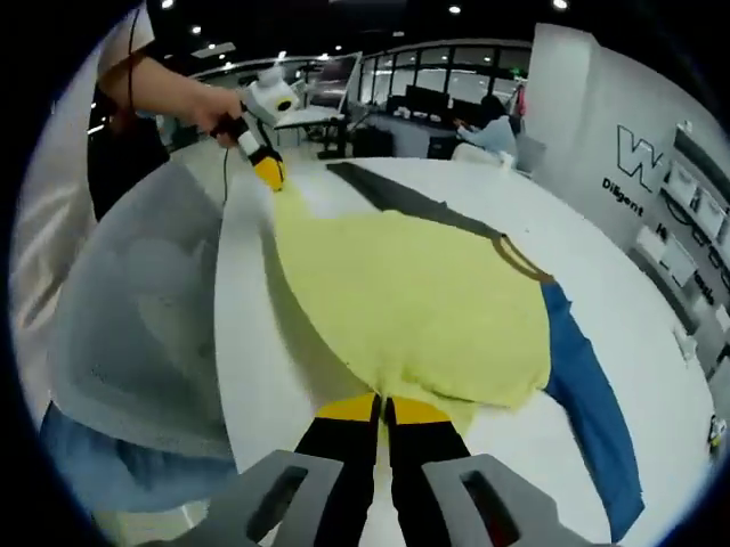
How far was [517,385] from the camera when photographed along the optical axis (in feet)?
0.657

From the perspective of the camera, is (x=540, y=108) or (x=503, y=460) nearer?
(x=503, y=460)

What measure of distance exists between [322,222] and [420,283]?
17.8 centimetres

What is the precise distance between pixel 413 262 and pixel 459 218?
0.617 feet

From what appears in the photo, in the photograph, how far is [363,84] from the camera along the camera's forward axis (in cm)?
460.5

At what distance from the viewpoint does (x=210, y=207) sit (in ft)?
1.170

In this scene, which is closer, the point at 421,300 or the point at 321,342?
the point at 321,342

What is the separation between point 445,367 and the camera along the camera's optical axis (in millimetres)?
214

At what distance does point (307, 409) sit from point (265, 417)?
3.8 cm

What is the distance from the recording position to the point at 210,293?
0.846 feet

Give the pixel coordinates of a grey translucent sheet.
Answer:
[143, 331]

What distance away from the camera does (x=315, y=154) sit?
3.081 meters

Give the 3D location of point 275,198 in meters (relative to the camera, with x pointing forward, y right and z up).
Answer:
(0.284, -0.136, 0.115)

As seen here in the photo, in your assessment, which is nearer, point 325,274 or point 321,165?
point 325,274

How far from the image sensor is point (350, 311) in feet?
0.791

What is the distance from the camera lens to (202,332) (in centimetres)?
20.8

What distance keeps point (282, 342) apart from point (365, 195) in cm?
34.7

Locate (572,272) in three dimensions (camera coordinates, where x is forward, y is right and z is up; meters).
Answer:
(0.369, 0.388, 0.025)
